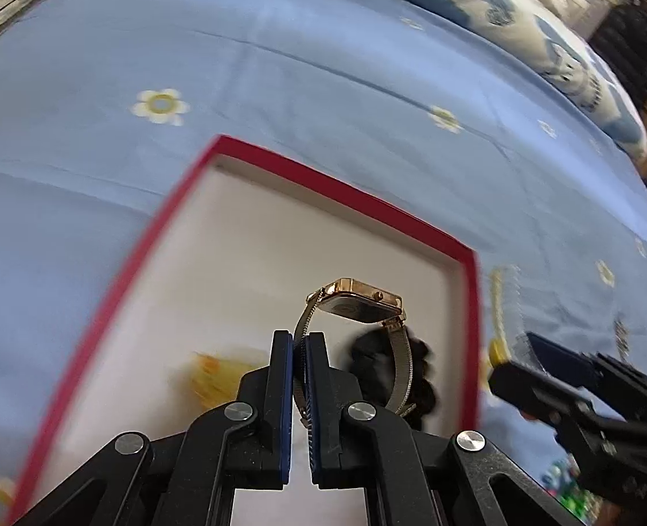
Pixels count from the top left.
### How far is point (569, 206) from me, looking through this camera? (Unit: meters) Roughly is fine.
0.43 meters

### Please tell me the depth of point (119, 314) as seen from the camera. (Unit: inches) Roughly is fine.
6 inches

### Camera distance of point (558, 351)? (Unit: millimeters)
174 millimeters

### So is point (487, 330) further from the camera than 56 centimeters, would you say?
no

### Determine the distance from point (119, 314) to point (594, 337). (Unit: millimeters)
462 millimeters

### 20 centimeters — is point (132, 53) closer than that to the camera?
no

